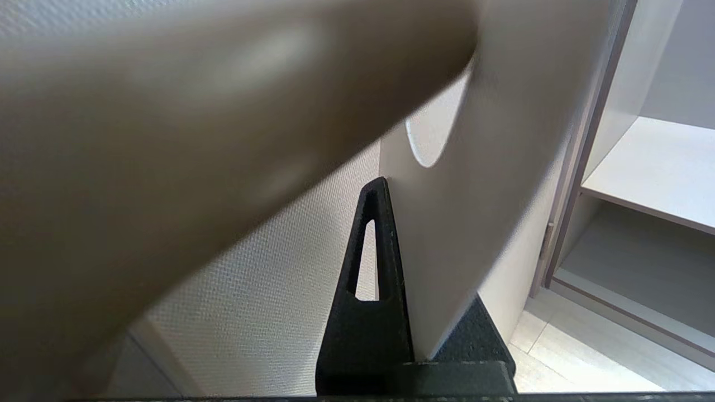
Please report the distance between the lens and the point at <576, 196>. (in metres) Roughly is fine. Around 0.91 metres
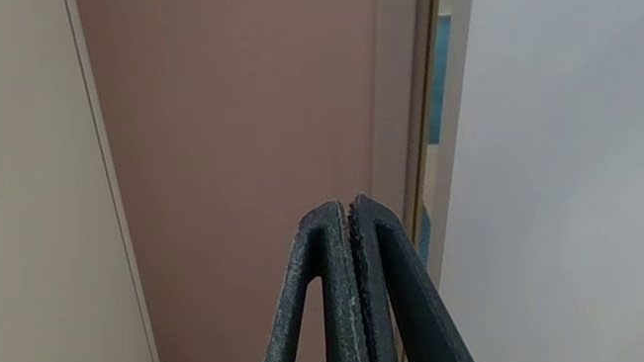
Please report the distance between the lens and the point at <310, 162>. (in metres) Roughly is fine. Around 0.69 metres
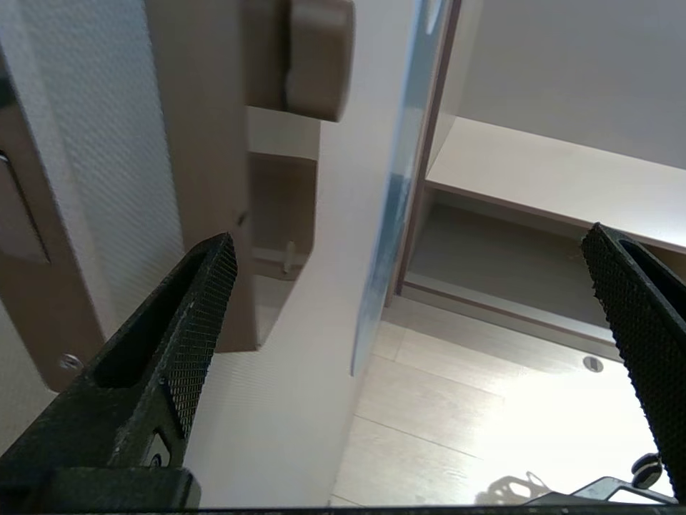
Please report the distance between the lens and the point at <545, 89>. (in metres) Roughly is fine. Around 1.34 metres
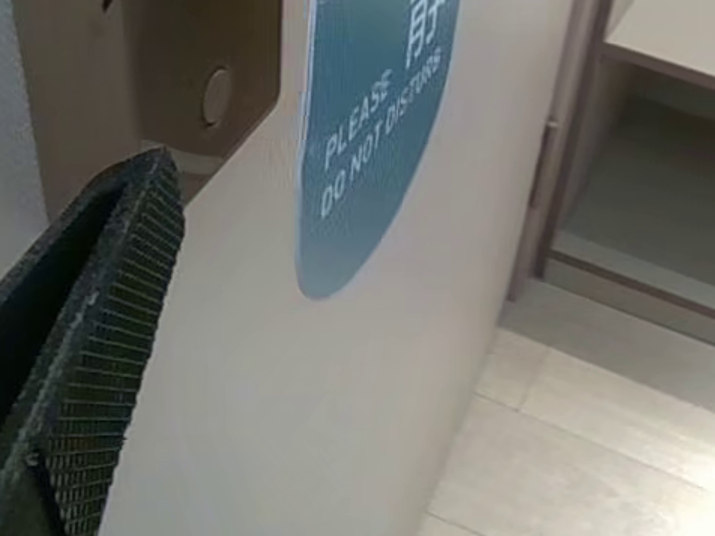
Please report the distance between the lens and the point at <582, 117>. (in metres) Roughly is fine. Around 1.20 metres
